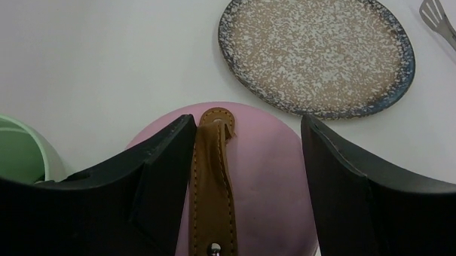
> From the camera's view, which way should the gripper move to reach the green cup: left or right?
left
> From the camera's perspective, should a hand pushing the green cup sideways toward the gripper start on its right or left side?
left
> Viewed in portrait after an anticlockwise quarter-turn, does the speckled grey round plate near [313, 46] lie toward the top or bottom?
top
